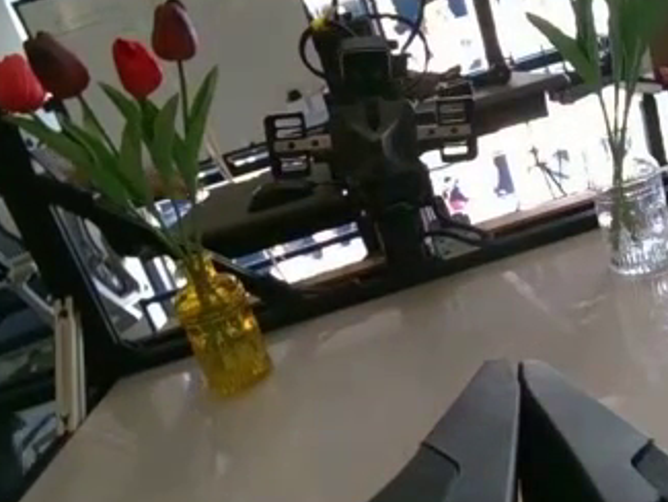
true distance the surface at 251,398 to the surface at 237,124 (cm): 285.5
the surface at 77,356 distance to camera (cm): 75.7
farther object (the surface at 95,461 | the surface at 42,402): surface at 42,402
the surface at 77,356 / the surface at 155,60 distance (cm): 35.5
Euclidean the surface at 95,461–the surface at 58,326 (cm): 20.9
